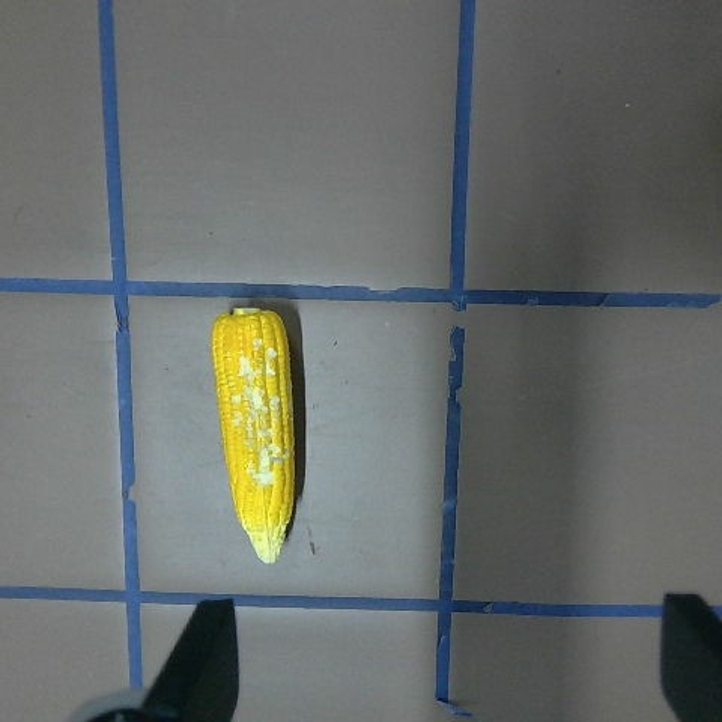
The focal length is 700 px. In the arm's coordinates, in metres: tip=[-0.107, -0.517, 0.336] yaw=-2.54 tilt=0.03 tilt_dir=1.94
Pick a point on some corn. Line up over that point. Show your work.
Corn: pixel (250, 342)
Spot straight below the gripper: (413, 373)
Gap right in the image ~ -0.106 m
Gap up in the image ~ 0.031 m
Image right, in the arm's axes = (cos(yaw), sin(yaw)) = (cos(-2.54), sin(-2.54)) = (-0.824, -0.566)
Image up, in the arm's axes = (-sin(yaw), cos(yaw)) = (0.566, -0.824)
Move = gap right * image right + gap up * image up = -0.106 * (-0.824, -0.566) + 0.031 * (0.566, -0.824) = (0.105, 0.034) m
Goal = tip + move = (-0.107, -0.517) + (0.105, 0.034) = (-0.002, -0.483) m
Length of the move = sqrt(0.105**2 + 0.034**2) = 0.110 m
Lined up before moving (within 0.02 m)? 0.110 >= 0.02, so no
